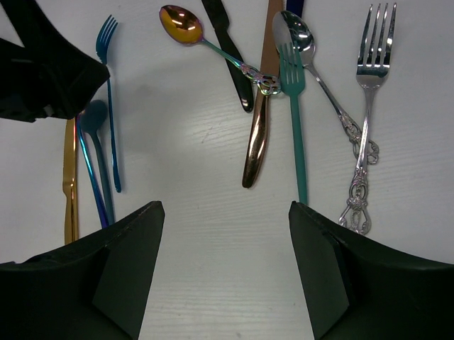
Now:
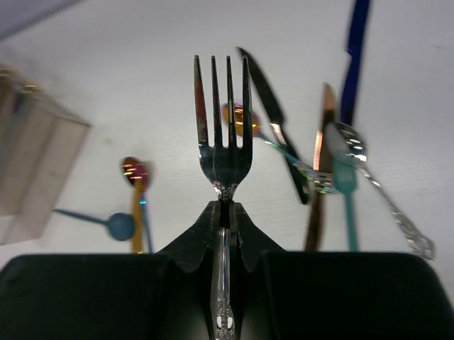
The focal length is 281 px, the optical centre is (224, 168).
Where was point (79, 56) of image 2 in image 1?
out of view
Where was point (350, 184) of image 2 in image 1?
[295, 85]
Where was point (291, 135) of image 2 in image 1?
[235, 37]
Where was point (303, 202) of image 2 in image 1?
[246, 110]
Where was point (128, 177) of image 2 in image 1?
hidden
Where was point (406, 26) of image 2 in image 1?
out of view
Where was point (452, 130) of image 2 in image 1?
[404, 20]
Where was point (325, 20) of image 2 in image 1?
out of view
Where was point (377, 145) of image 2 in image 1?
[326, 42]
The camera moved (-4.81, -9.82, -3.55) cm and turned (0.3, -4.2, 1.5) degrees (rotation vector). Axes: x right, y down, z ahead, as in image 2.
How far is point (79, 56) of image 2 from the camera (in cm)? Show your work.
Match in image 1: out of view, so can't triangulate
Depth ≈ 47.2 cm
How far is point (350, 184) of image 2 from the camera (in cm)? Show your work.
Match in image 1: (295, 85)
Lens distortion: small
Corrected for the turn = (295, 85) rotated by (-0.3, 4.2, -1.5) degrees = (315, 83)
Disparity in y = 83 - 184 = -101 px
Pixels from centre = 83 - 168 = -85 px
Depth = (focal length * move down - pixels from centre * move ahead) / disparity = (281 * (-9.82) - (-85) * (-3.55)) / (-101) = (-2759.42 - 301.75) / (-101) = -3061.17 / (-101) = 30.3 cm
